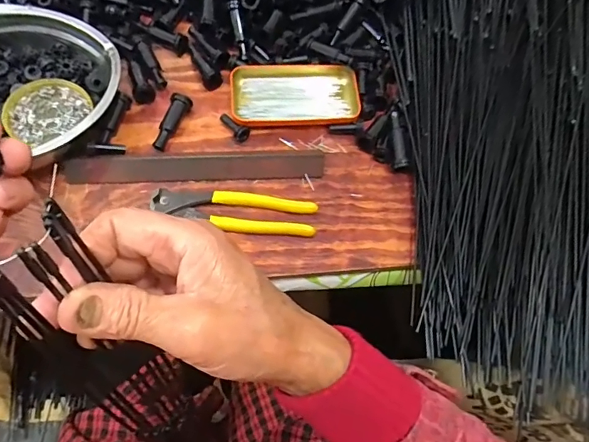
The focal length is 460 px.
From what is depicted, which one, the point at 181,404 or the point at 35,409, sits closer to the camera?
the point at 181,404

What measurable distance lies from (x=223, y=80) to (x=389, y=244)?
271 millimetres

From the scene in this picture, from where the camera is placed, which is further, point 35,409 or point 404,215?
point 35,409

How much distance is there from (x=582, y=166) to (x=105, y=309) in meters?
0.489

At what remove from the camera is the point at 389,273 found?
49.6 centimetres

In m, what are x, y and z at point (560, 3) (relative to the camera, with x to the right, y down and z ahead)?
(0.305, -0.250, 0.535)

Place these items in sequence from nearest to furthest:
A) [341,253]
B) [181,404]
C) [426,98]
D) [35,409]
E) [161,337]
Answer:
[161,337], [341,253], [426,98], [181,404], [35,409]

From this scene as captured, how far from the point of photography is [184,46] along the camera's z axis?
1.844 feet

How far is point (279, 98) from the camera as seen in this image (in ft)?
1.806

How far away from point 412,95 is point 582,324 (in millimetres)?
294

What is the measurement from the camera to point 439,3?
55.3 cm

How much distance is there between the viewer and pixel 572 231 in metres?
0.473

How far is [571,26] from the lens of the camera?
1.737 ft

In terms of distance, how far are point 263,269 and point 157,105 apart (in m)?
0.233

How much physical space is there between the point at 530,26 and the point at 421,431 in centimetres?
47.4

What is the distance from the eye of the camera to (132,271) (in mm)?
235

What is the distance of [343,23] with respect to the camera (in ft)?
1.875

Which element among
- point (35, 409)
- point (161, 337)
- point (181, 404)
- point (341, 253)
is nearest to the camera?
point (161, 337)

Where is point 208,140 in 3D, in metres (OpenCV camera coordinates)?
(-0.098, -0.091, 0.521)

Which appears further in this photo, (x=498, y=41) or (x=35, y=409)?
(x=35, y=409)

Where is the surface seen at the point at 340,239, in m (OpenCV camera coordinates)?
(0.048, 0.019, 0.479)

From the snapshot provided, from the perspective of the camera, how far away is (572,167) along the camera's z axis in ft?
1.604

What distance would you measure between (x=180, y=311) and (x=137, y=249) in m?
0.037
